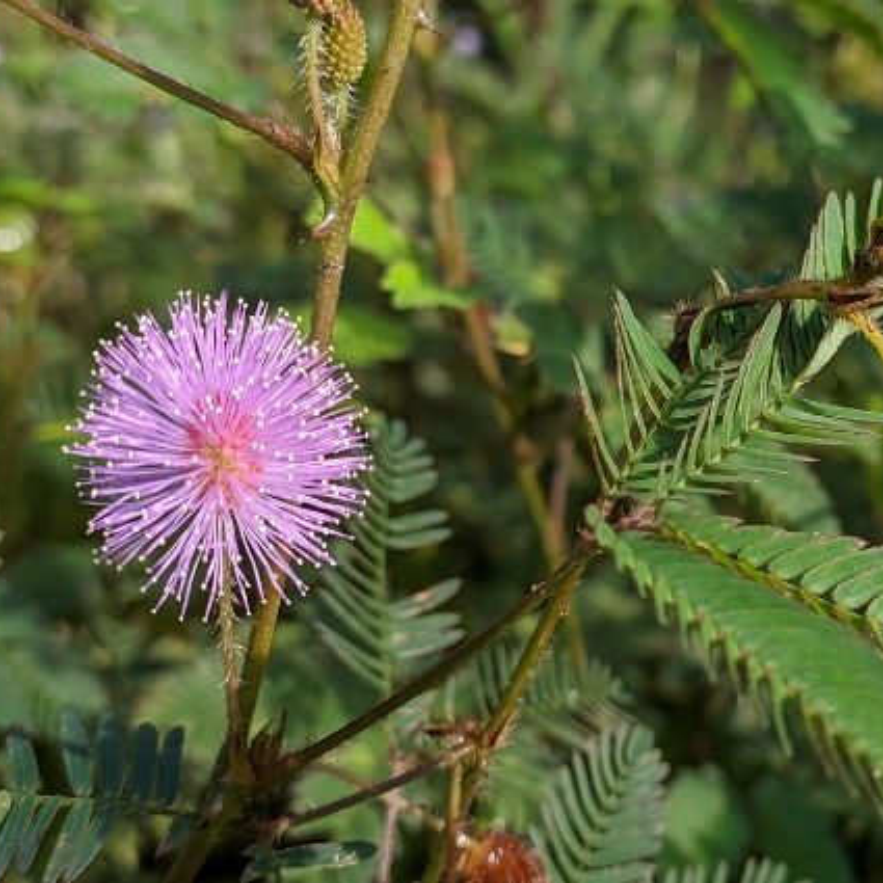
Euclidean distance the hairy stem @ (443, 665) to the spot at pixel (738, 613) ... 0.019 metres
direct distance the spot at pixel (807, 316)–the flower head @ (219, 451) ... 0.040 metres
depth to the flower head ... 0.124 metres
Euclidean distance the spot at pixel (742, 422) to the spot at pixel (204, 532) ... 0.037 metres
lens-to-hairy stem @ (443, 665) distance ... 0.116 metres
depth at the spot at pixel (807, 316) ... 0.125 metres
the spot at pixel (738, 613) z distance from camera ... 0.115 metres
the spot at pixel (204, 532) z-depth ... 0.125 metres
